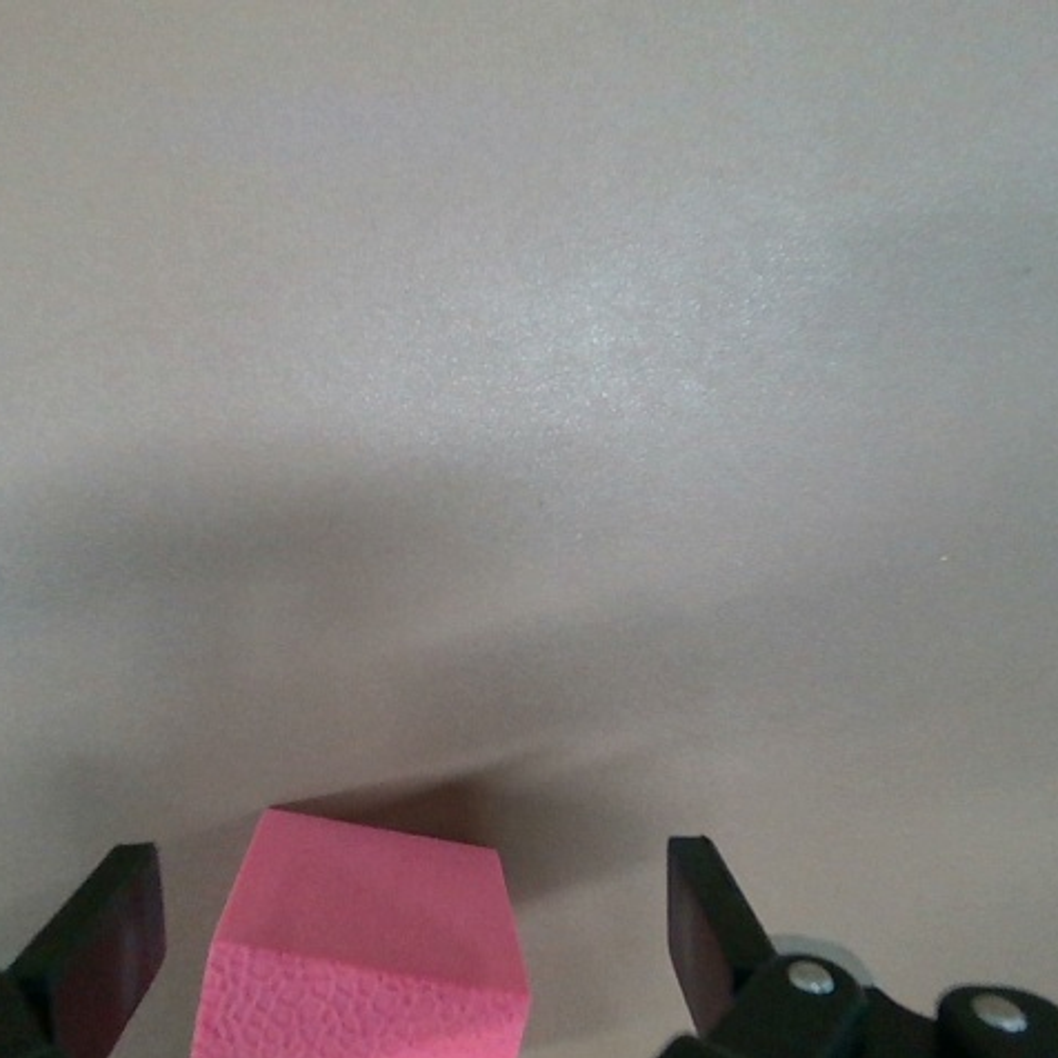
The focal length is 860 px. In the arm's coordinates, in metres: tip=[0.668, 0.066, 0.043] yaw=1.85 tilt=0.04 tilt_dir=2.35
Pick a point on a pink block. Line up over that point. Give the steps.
Pink block: at (367, 943)
Where the gripper would land: (421, 762)
Offset right in the picture ≈ -0.010 m
Offset up in the picture ≈ -0.016 m
Picture right, in the arm's axes = (cos(yaw), sin(yaw)) = (cos(1.85), sin(1.85)) = (-0.276, 0.961)
Picture up, in the arm's axes = (-sin(yaw), cos(yaw)) = (-0.961, -0.276)
Move = offset right × picture right + offset up × picture up = -0.010 × (-0.276, 0.961) + (-0.016) × (-0.961, -0.276) = (0.018, -0.005) m
Target = tip + move = (0.668, 0.066) + (0.018, -0.005) = (0.686, 0.061) m
Length of the move = √(0.018² + (-0.005)²) = 0.019 m
Lined up to begin with (within 0.02 m)? 0.019 < 0.02, so yes
